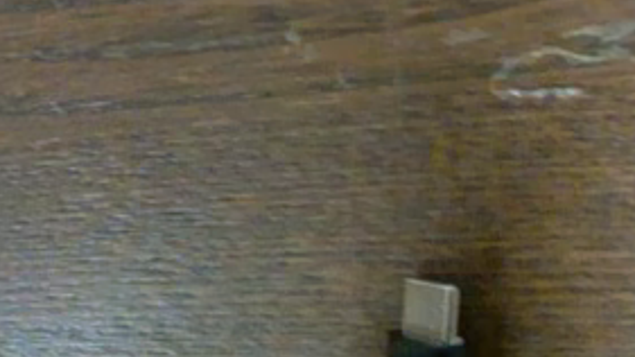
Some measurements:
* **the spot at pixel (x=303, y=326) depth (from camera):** 4 inches
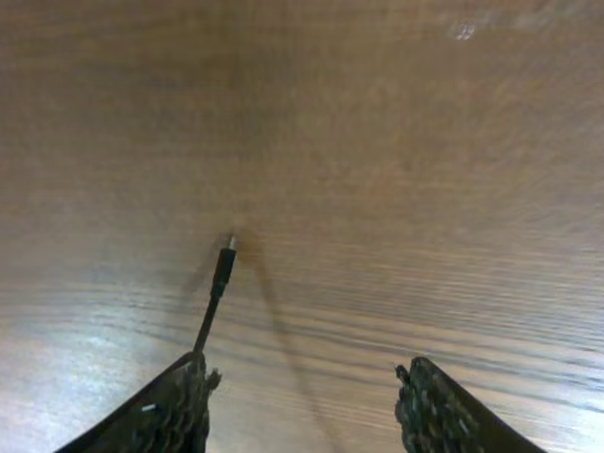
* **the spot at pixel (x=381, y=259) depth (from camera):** 8 inches
